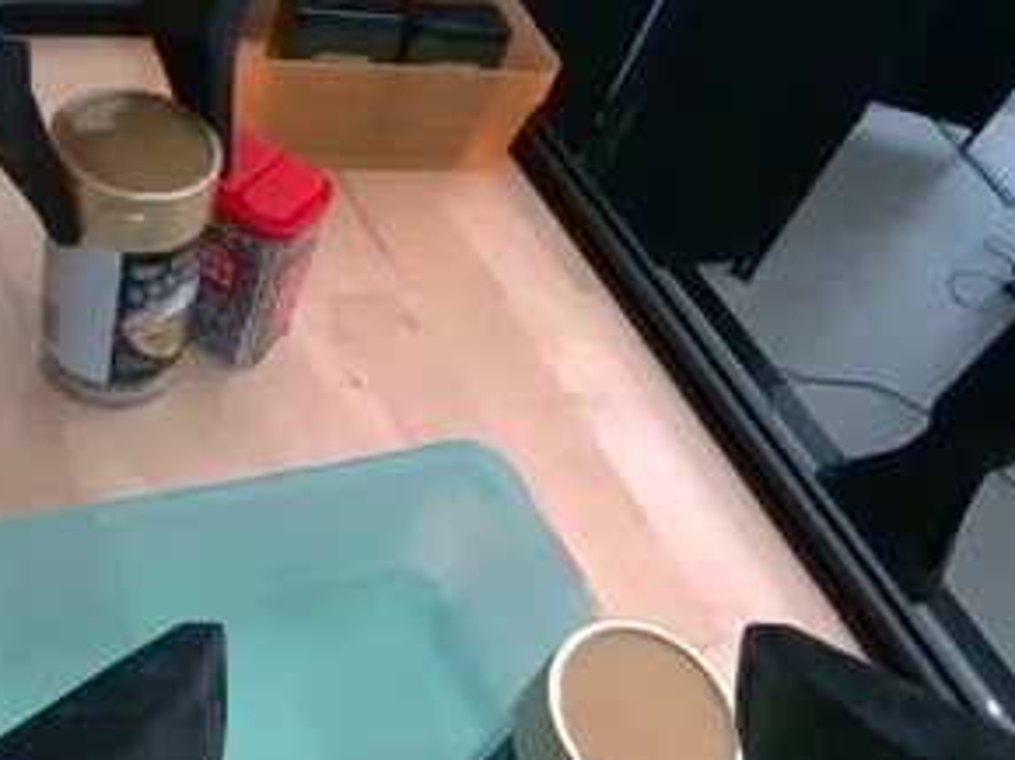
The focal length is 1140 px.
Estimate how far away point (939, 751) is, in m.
0.077
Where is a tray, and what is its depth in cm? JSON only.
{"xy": [306, 751], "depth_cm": 38.8}
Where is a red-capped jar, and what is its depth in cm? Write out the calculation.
Pixel: (257, 250)
Opposite edges: (220, 358), (288, 155)
Apparent size = sqrt((288 - 220)^2 + (358 - 155)^2) = 214 px
True size ≈ 8.8 cm
Distance = focal length * true size / apparent size = 1140 * 8.8 / 214 = 46.9 cm
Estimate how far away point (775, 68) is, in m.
1.689
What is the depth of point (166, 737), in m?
0.084
